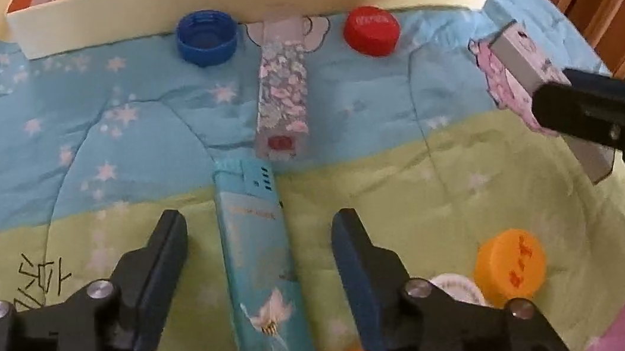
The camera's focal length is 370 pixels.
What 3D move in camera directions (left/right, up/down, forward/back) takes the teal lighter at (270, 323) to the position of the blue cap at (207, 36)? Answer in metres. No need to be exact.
left by 0.03 meters / up by 0.10 meters / forward by 0.08 meters

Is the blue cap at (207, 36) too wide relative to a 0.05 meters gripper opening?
no

